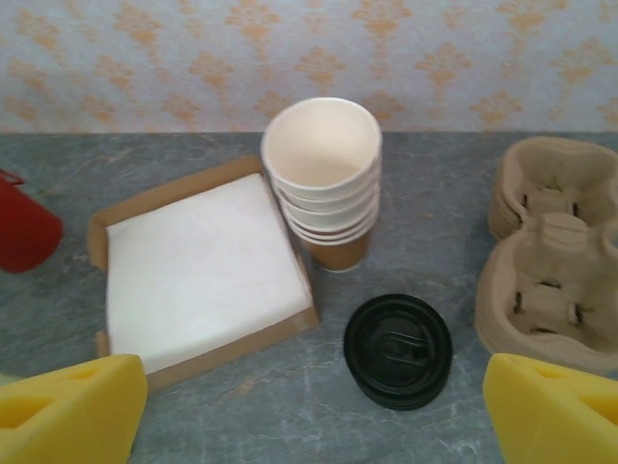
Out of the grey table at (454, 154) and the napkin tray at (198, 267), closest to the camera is the napkin tray.
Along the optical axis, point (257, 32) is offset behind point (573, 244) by 12 cm.
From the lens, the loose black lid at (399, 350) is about 33 cm away.
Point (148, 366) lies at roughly 36 cm from the camera.
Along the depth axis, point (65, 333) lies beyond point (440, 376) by 13 cm.
